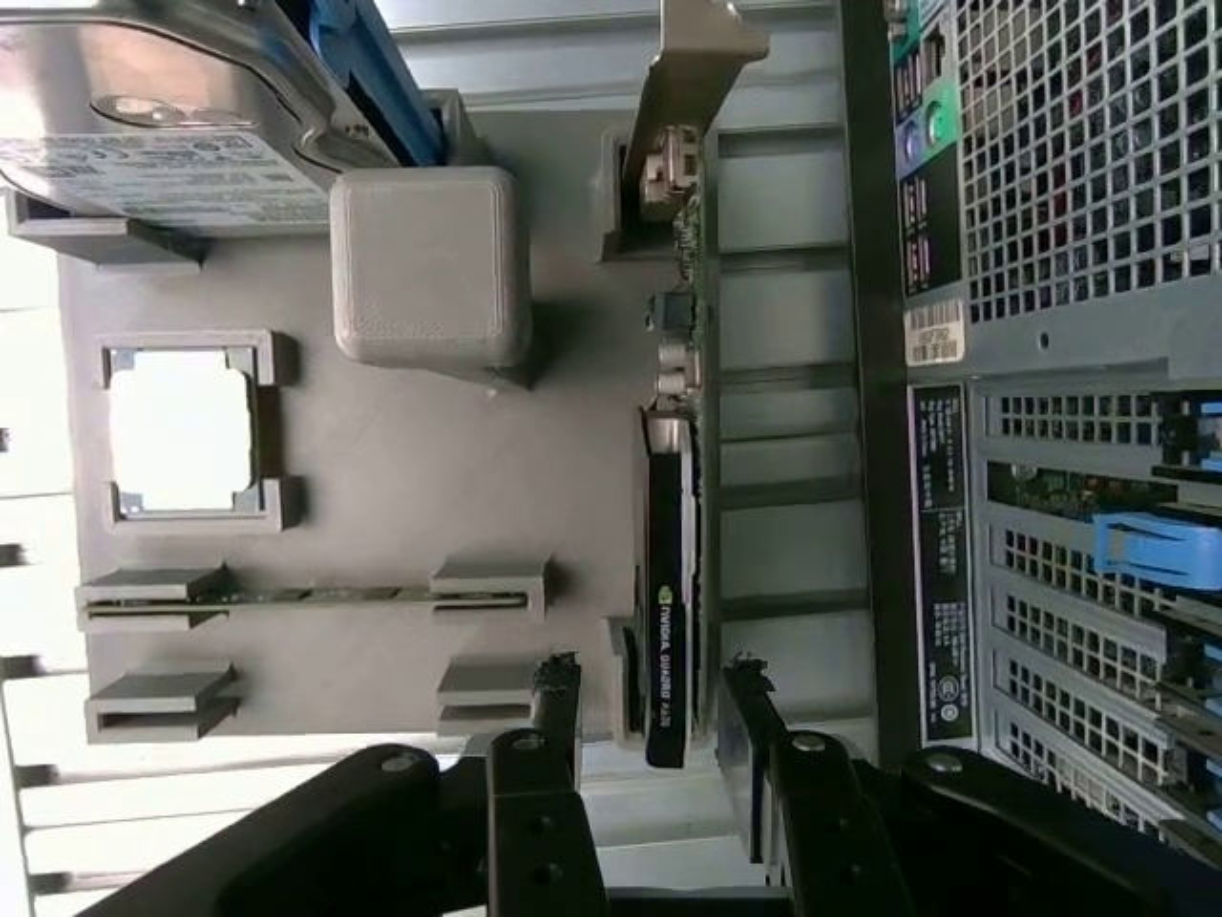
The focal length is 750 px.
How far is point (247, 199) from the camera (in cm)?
19.7
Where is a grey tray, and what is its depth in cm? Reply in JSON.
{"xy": [382, 516], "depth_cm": 25.4}
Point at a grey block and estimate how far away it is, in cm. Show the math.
Pixel: (432, 270)
Edge pixels: (333, 278), (528, 271)
Apparent size = √((528 - 333)² + (278 - 271)²) = 195 px
Physical size ≈ 2.9 cm
Distance from the camera = focal length · physical size / apparent size = 750 · 2.9 / 195 = 11.2 cm
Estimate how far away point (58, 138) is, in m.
0.15
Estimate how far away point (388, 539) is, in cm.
25.4
